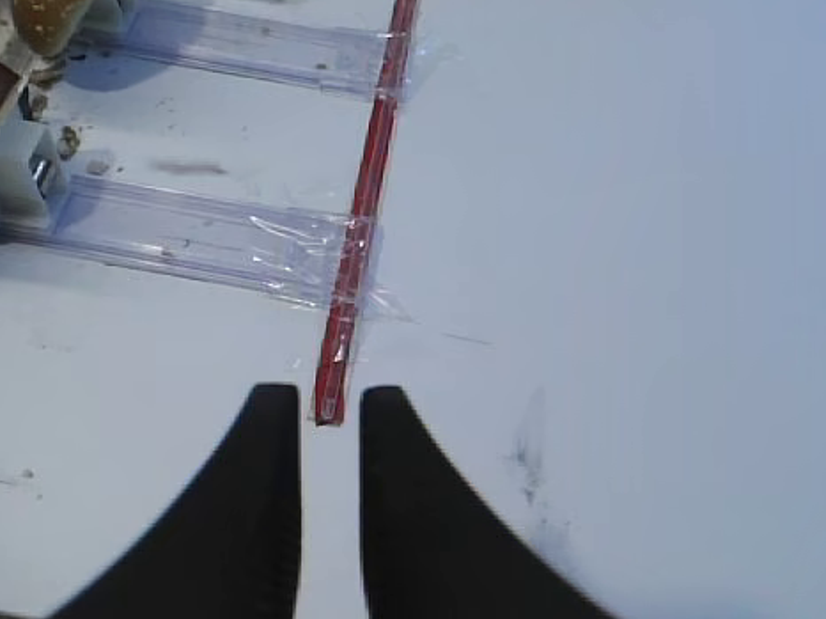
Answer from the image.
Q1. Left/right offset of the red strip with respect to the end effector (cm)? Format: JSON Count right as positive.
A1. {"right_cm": 2.3}

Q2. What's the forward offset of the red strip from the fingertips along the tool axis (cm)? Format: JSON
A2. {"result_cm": 26.2}

